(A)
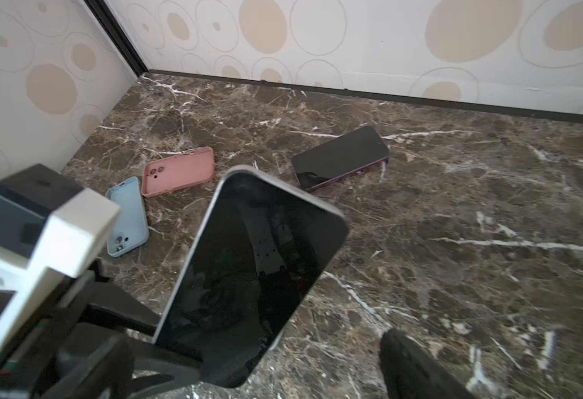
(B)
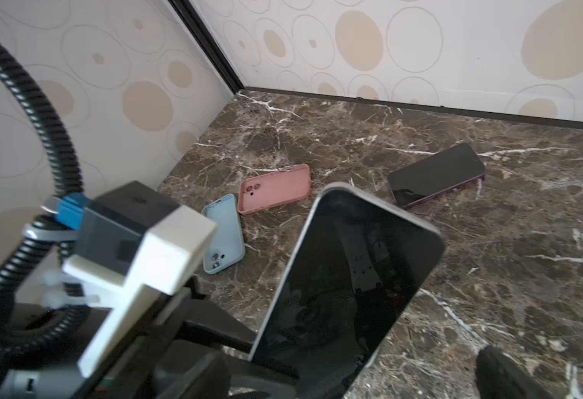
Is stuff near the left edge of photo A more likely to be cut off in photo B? No
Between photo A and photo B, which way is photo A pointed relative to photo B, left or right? Right
